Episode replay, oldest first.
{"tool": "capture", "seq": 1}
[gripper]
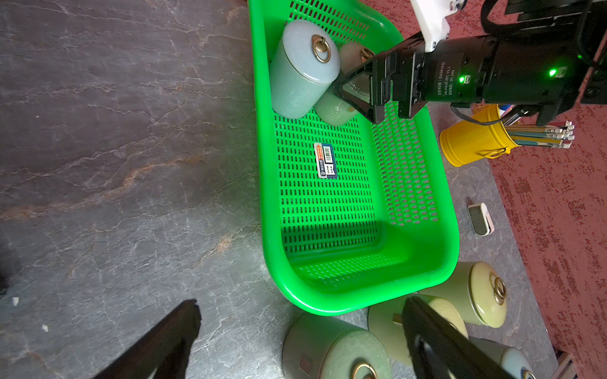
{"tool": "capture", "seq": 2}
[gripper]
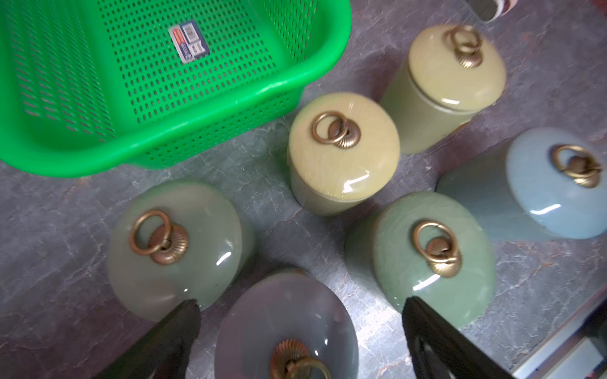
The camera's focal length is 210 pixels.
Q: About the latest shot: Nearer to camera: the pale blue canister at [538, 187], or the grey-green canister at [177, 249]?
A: the grey-green canister
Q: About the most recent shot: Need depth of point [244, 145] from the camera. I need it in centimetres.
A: 23.9cm
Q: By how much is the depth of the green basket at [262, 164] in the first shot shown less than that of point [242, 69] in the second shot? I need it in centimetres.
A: 7.9cm
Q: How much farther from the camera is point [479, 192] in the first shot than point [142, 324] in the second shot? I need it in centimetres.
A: 34.1cm
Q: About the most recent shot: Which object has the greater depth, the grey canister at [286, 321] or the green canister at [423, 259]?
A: the green canister
